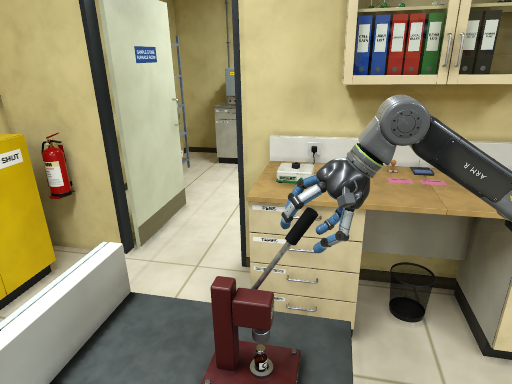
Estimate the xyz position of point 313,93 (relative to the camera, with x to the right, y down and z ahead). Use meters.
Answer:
(0.366, -0.627, 2.250)

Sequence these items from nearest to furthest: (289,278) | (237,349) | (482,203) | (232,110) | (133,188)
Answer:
1. (237,349)
2. (482,203)
3. (289,278)
4. (133,188)
5. (232,110)

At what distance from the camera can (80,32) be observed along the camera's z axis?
2443 mm

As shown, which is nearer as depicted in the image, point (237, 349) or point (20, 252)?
point (237, 349)

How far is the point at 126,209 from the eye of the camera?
299.2 cm

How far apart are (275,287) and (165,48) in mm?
2523

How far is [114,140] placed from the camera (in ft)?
9.090

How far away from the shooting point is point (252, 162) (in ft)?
8.222

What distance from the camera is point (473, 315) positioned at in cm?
211.1

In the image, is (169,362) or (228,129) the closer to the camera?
(169,362)

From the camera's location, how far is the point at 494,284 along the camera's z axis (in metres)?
1.875

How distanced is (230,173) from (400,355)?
3541 millimetres

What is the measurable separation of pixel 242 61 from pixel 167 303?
1713 millimetres

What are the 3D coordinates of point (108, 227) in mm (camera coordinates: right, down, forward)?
(-1252, 301, 2998)

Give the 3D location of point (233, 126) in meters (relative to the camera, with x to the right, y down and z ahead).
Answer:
(-0.335, -0.976, 5.262)

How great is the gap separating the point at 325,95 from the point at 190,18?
13.622 ft

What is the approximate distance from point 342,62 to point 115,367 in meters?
1.980

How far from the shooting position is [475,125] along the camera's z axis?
211.3cm

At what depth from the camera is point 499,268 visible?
1.831m

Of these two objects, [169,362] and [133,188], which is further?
[133,188]

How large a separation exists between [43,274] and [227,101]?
381.6 centimetres

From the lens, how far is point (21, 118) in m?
2.799

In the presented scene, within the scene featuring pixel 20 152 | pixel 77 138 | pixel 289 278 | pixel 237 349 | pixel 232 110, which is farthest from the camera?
pixel 232 110
